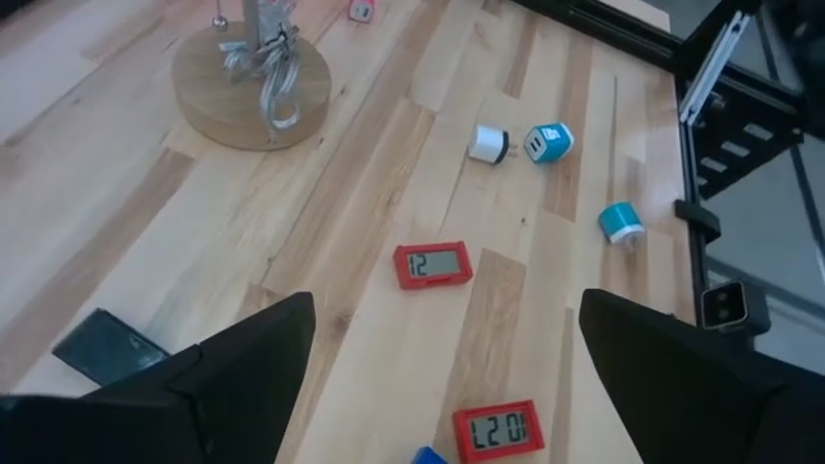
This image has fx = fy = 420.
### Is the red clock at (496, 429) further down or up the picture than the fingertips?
Down

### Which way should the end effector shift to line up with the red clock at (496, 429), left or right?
Right

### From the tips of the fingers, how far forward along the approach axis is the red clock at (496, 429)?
About 14.4 centimeters

